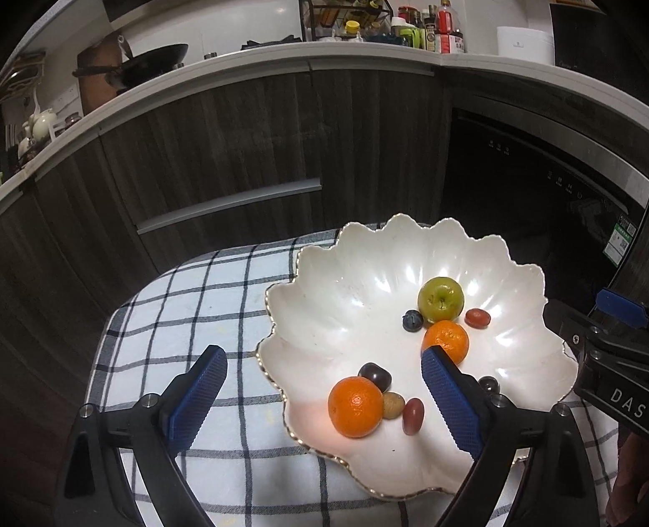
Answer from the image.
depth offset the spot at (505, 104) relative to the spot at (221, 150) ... -192 millimeters
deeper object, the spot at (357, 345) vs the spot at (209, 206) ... the spot at (209, 206)
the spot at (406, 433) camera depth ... 162 millimeters
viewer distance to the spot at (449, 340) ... 191 millimeters
